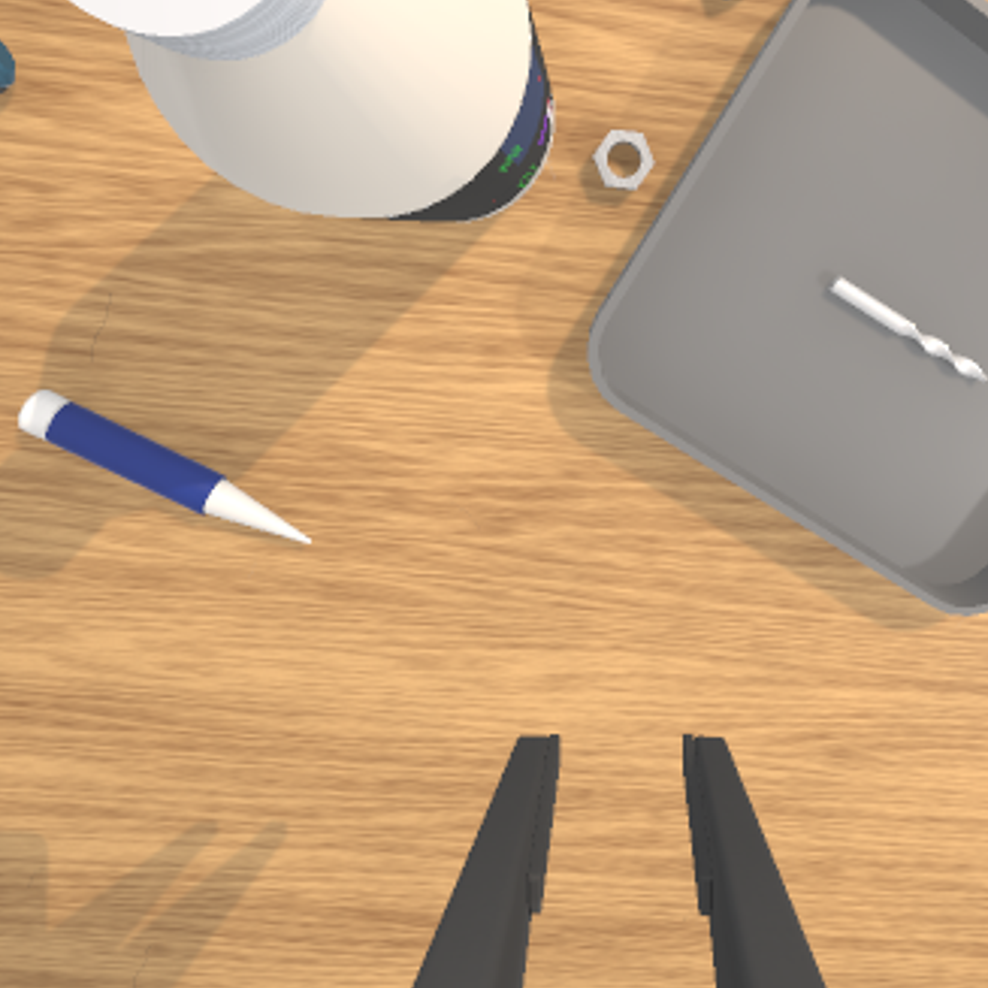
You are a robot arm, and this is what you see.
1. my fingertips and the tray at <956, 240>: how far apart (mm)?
221 mm.
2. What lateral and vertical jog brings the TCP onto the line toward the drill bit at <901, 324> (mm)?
About 89 mm right and 41 mm up.
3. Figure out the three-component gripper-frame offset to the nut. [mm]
0 mm right, 96 mm up and 172 mm forward, relative to the hand.
